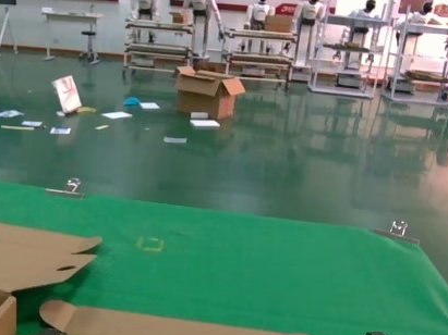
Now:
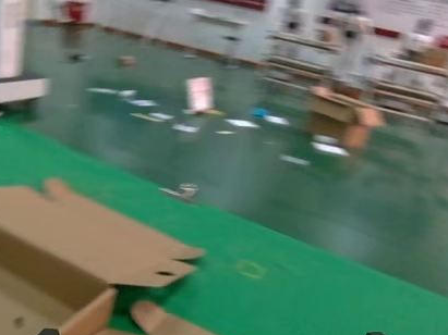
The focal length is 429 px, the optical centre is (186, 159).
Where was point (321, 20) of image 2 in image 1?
[171, 3]
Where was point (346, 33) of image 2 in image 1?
[196, 12]
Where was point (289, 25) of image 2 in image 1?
[142, 12]
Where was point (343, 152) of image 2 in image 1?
[217, 124]
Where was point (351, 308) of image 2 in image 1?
[249, 253]
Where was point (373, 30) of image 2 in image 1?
[221, 7]
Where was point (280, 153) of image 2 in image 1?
[160, 137]
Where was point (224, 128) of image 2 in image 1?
[100, 123]
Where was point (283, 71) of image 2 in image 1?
[145, 57]
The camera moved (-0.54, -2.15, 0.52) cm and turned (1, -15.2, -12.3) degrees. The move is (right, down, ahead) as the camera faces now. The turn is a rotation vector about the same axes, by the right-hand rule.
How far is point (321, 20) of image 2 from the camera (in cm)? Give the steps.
Same point in image 1: (171, 3)
Lens distortion: small
Corrected for the turn = (171, 3) rotated by (-1, 15.2, 12.3) degrees = (320, 19)
Shift in x = 320 - 321 = -1 px, too small to triangulate
Estimated depth ≈ 574.8 cm
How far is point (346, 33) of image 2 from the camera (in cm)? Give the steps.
Same point in image 1: (196, 12)
Lens distortion: small
Corrected for the turn = (196, 12) rotated by (-1, 15.2, 12.3) degrees = (345, 31)
Shift in y = 31 - 33 = -2 px, too small to triangulate
Estimated depth ≈ 563.6 cm
